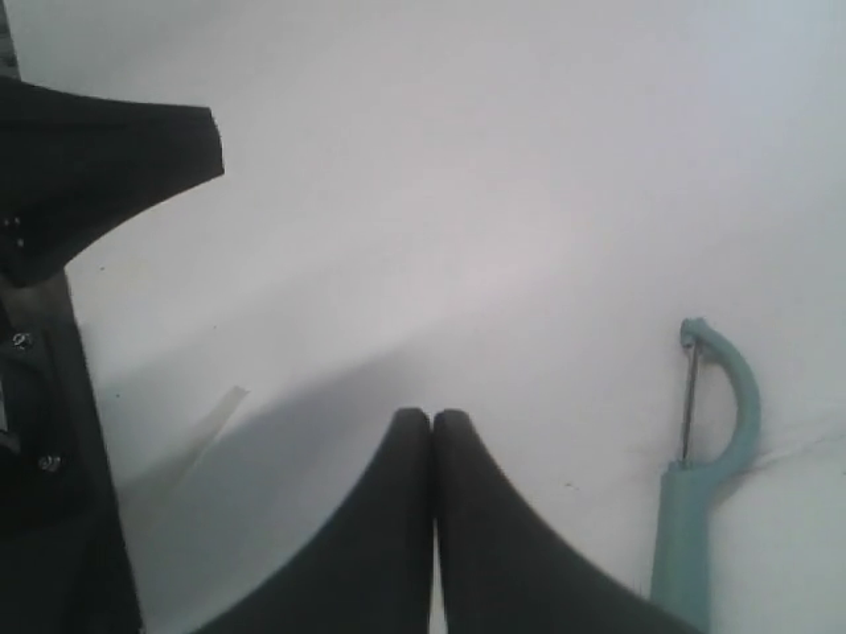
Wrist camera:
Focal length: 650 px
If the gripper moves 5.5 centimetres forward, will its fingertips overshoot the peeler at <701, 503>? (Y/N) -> N
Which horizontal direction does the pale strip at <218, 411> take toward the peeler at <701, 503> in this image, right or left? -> right
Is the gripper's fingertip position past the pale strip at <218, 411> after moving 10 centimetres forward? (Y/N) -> N
